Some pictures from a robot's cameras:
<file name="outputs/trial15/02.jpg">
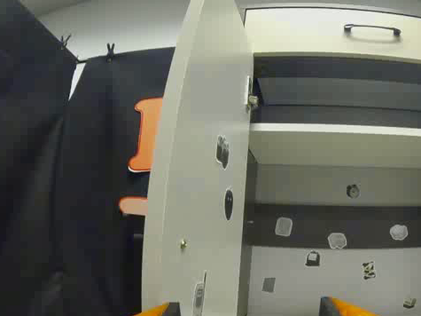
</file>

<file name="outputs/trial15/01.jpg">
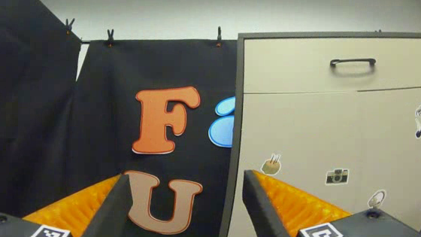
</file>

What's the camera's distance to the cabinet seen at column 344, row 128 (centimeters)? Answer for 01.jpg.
Estimated at 49.8 centimetres.
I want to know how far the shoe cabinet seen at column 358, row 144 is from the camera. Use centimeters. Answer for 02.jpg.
About 49.0 centimetres from the camera.
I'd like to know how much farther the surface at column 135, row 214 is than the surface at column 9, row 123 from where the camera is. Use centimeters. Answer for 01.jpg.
22.6 centimetres behind.
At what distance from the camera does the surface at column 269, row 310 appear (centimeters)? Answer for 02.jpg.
60.7 centimetres from the camera.
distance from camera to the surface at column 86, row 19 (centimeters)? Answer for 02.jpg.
Close to 192.4 centimetres.
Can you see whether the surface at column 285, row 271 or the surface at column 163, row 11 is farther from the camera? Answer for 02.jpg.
the surface at column 163, row 11
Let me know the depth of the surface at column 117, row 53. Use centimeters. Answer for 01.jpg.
It's roughly 105.9 centimetres from the lens.
